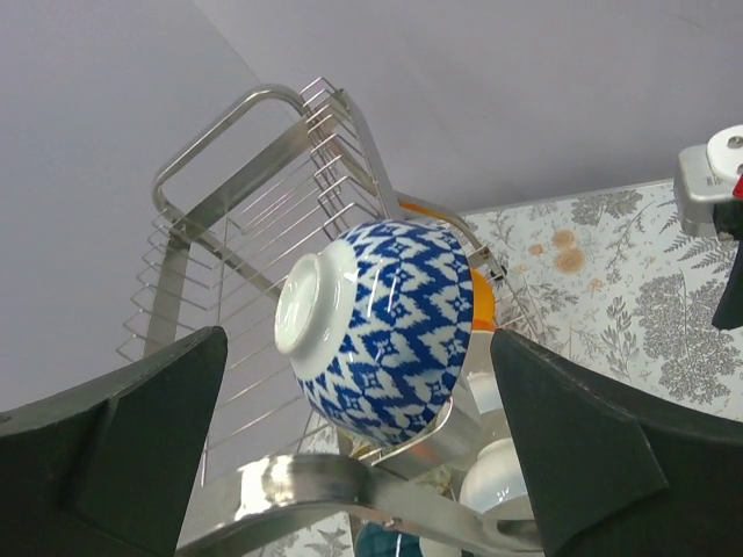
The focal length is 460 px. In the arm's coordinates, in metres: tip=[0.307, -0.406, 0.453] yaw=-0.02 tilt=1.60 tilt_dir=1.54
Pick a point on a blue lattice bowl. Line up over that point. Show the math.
Blue lattice bowl: at (373, 327)
Where the gripper would land: (448, 413)
Error right in the picture ≈ -0.009 m
Error up in the picture ≈ 0.023 m
Picture right, in the arm's axes = (cos(yaw), sin(yaw)) = (cos(-0.02), sin(-0.02)) = (1.000, -0.020)
Picture up, in the arm's axes = (-sin(yaw), cos(yaw)) = (0.020, 1.000)
Move = error right × picture right + error up × picture up = -0.009 × (1.000, -0.020) + 0.023 × (0.020, 1.000) = (-0.009, 0.023) m
New position = tip + move = (0.307, -0.406) + (-0.009, 0.023) = (0.298, -0.383) m
Distance to move = √((-0.009)² + 0.023²) = 0.025 m
Lined up to begin with (within 0.02 m)? 0.025 ≥ 0.02, so no
